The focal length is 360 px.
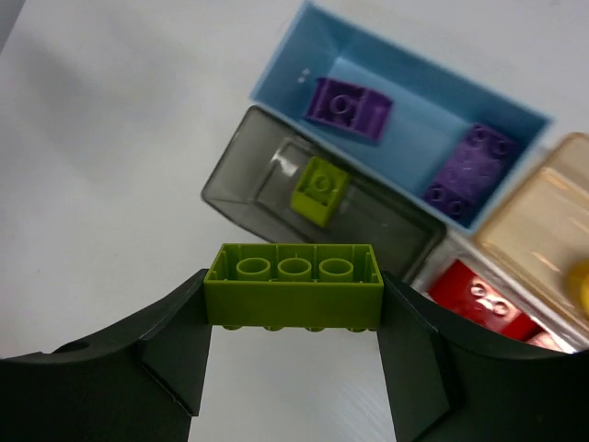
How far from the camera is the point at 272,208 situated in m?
0.320

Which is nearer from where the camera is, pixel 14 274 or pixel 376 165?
pixel 376 165

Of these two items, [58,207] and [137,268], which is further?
[58,207]

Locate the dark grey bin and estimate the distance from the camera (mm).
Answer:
(231, 180), 288 mm

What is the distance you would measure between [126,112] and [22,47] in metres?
0.199

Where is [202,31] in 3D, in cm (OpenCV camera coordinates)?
(-9.6, -19.0, 35.2)

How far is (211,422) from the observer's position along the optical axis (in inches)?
13.24

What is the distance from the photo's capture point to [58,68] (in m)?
0.422

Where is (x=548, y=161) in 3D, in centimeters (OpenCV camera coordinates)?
(17.1, -4.4, 24.6)

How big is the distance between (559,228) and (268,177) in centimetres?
22.4

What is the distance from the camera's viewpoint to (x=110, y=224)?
0.386 meters

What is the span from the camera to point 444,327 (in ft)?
0.282

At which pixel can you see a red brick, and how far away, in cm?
(483,298), 22.2 cm

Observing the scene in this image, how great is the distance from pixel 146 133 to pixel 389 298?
338mm

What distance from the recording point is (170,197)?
360 mm

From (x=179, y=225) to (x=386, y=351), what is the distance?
27.9 centimetres

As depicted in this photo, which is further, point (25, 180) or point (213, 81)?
point (25, 180)

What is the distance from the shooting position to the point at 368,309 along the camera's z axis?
0.414 feet

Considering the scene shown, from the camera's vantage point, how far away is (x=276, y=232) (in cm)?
31.7
